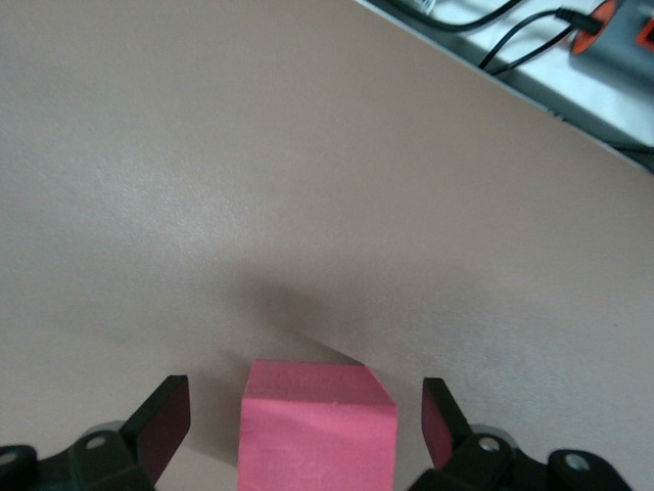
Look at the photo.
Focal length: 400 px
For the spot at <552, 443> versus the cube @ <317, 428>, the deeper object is the spot at <552, 443>.
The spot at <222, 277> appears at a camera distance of twenty centimetres.
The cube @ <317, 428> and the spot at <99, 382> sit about twelve centimetres from each other.
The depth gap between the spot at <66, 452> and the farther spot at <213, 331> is ten centimetres.
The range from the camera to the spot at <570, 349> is twenty-two centimetres.
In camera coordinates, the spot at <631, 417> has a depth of twenty-three centimetres.
